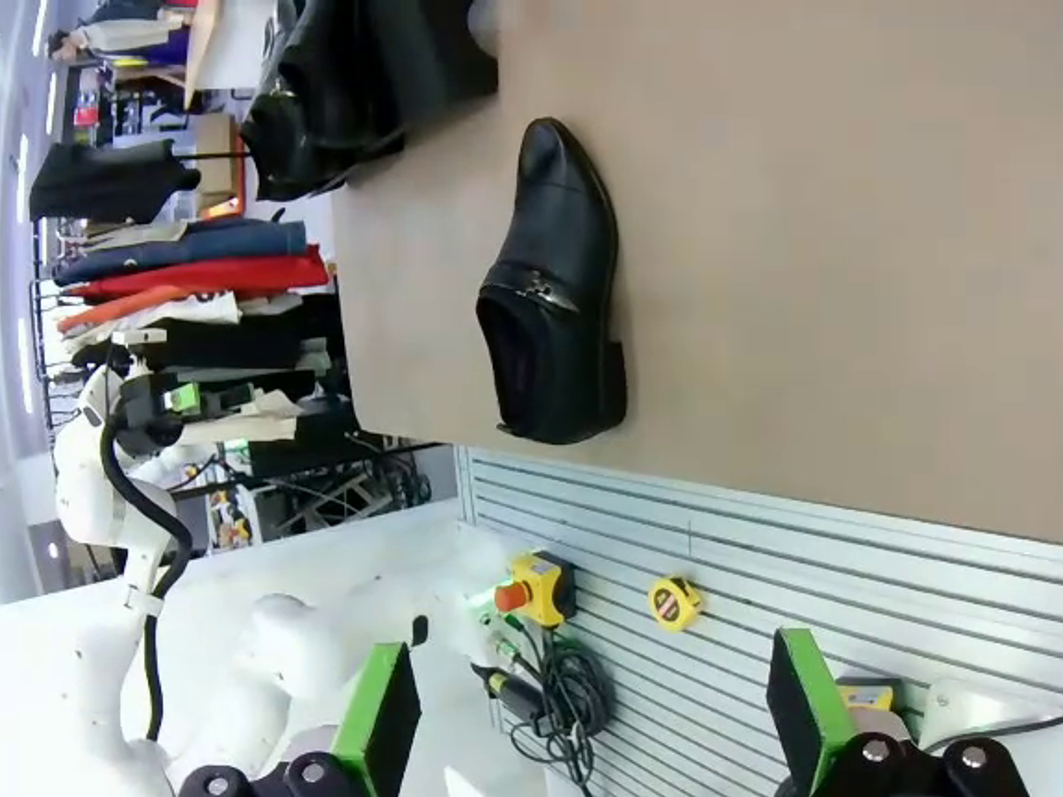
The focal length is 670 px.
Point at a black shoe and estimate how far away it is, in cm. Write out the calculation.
Position in the image: (541, 306)
Opposite edges: (484, 285), (612, 278)
Apparent span = √((612 - 484)² + (285 - 278)²) = 128 px
Actual span ≈ 10.1 cm
Distance from the camera = focal length × actual span / apparent span = 670 × 10.1 / 128 = 52.9 cm
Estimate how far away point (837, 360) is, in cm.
39.4
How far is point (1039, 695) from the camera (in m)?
0.427
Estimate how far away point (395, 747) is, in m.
0.124
